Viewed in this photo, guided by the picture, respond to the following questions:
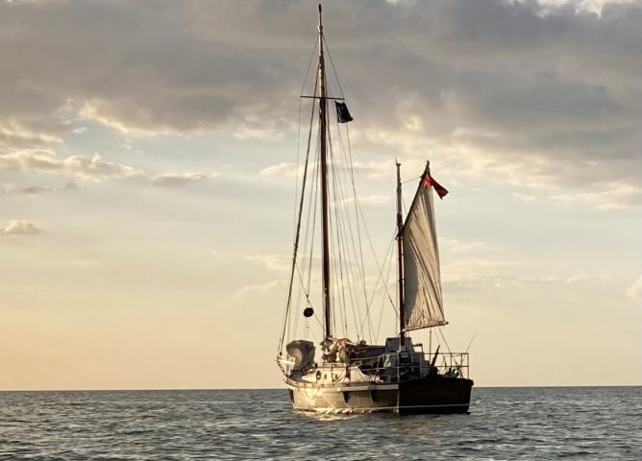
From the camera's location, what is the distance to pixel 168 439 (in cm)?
6862

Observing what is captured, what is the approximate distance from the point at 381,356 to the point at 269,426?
11680mm

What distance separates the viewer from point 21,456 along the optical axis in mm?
57750

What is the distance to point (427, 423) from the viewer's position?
2645 inches

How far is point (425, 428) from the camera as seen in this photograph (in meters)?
64.1

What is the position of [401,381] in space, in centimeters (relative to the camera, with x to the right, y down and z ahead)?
(546, 1029, 7081)

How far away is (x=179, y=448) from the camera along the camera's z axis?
60.4 metres

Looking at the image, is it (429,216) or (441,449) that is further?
(429,216)

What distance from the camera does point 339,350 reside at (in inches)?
3086

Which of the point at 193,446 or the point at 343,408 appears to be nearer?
the point at 193,446

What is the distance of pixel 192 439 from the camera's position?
68.0 metres

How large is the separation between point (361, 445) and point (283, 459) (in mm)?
6119

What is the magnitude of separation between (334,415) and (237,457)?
2365 centimetres

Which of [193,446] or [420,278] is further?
[420,278]

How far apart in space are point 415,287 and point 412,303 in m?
1.20

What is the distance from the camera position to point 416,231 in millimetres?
77625

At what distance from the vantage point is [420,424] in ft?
219

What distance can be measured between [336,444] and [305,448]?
6.27 ft

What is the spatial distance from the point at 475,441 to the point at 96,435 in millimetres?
28827

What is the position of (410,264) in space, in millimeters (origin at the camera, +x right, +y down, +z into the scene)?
(6696, 2542, 77625)

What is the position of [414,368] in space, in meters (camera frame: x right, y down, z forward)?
(6.60, 9.71, 73.38)
